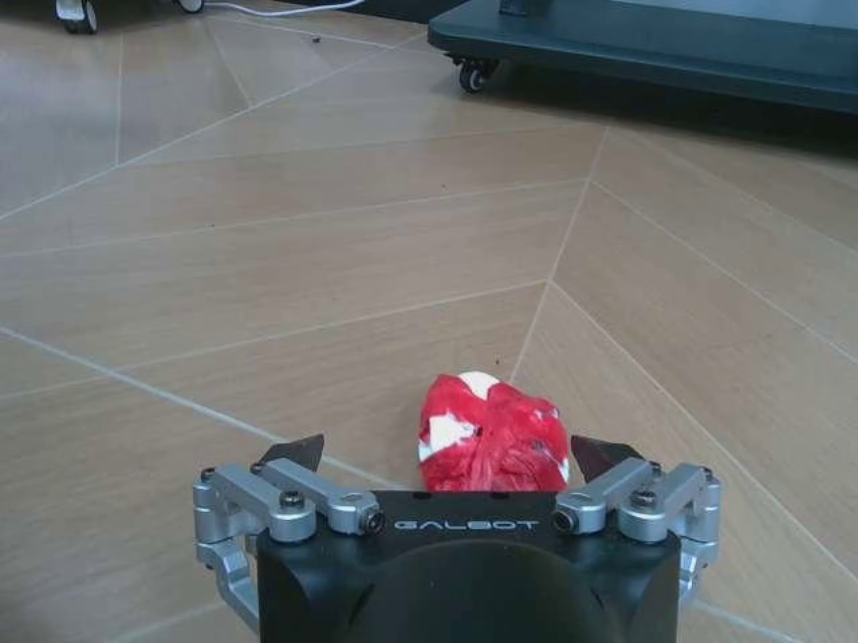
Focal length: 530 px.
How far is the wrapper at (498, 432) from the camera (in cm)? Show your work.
Real size ≈ 6.5 cm
Opposite edges: (418, 432), (566, 432)
Size in the image = 566 - 418 = 148 px
Depth = focal length · real size / size in the image = 530 · 6.5 / 148 = 23.3 cm
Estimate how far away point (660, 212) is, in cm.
48.1
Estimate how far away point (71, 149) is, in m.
0.502
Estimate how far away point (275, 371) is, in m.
0.293
